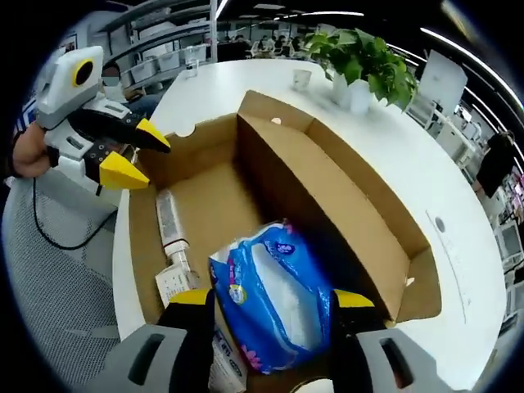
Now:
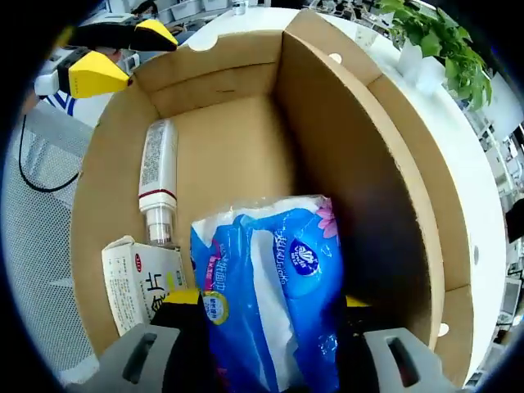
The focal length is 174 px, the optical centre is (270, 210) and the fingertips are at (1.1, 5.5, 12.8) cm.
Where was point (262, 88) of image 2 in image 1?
[228, 155]
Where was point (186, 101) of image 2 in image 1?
[176, 175]
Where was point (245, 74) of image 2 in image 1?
[215, 147]
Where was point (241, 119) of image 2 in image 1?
[219, 180]
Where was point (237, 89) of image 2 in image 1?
[210, 160]
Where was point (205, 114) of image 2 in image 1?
[192, 182]
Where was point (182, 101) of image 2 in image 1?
[174, 176]
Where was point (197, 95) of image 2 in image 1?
[184, 169]
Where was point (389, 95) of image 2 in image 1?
[321, 134]
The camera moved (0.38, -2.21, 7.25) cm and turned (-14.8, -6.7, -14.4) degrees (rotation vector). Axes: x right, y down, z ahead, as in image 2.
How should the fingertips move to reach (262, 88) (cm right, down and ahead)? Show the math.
Same point in image 1: (228, 155)
Lens distortion: too large to triangulate
Depth ≈ 16.6 cm
Right of the camera ≈ -0.9 cm
Down from the camera ≈ -14.2 cm
Offset = (right, down, depth) − fingertips = (-0.9, -14.2, 16.6) − (1.1, 5.5, 12.8) = (-2.0, -19.7, 3.8) cm
If I closed now, would that point be between the fingertips? no
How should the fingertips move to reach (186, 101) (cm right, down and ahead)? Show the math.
Same point in image 1: (176, 175)
Lens distortion: too large to triangulate
Depth ≈ 15.0 cm
Right of the camera ≈ -9.4 cm
Down from the camera ≈ -12.2 cm
Offset = (right, down, depth) − fingertips = (-9.4, -12.2, 15.0) − (1.1, 5.5, 12.8) = (-10.5, -17.7, 2.2) cm
If I closed now, would that point be between the fingertips? no
